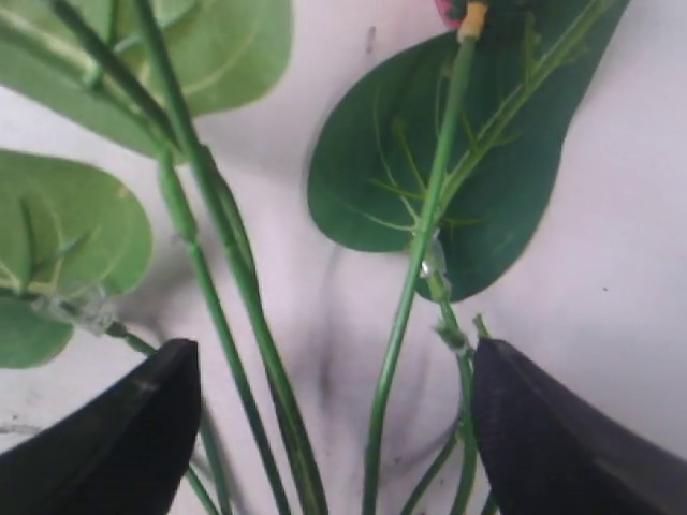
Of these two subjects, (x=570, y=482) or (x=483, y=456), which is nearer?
(x=570, y=482)

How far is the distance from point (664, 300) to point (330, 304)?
113mm

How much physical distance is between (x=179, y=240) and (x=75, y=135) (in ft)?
0.12

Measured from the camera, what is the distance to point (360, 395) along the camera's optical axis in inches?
6.28

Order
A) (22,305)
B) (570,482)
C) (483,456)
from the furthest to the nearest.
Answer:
1. (22,305)
2. (483,456)
3. (570,482)

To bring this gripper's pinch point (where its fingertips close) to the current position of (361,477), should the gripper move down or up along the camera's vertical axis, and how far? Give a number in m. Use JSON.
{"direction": "down", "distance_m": 0.042}

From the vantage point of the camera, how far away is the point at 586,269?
0.562 feet

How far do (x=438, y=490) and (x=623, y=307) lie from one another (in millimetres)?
84

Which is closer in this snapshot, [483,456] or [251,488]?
[483,456]

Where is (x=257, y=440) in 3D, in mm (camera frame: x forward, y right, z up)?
(153, -24, -59)

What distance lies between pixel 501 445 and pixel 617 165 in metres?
0.11

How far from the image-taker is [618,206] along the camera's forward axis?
17.1 cm

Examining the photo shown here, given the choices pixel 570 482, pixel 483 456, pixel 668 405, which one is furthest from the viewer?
pixel 668 405

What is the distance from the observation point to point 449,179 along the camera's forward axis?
14.5cm

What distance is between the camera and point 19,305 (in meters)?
0.13

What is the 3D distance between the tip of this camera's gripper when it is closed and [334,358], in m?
0.04

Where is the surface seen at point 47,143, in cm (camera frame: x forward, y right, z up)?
(13.7, -7.5, 2.4)

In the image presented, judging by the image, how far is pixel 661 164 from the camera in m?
0.17

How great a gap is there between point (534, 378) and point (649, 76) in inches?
4.81

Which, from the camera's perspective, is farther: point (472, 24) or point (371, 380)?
point (371, 380)

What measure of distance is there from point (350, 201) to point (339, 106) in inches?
1.02

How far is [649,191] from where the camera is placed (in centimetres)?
17.3

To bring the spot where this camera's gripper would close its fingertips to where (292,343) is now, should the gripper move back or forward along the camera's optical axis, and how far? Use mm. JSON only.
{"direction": "forward", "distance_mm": 34}

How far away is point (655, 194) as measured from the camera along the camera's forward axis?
0.17m

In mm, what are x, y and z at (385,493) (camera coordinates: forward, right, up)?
(164, 13, -79)

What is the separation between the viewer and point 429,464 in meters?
0.17

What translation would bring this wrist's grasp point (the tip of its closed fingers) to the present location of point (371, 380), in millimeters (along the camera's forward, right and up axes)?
(40, 10, -12)
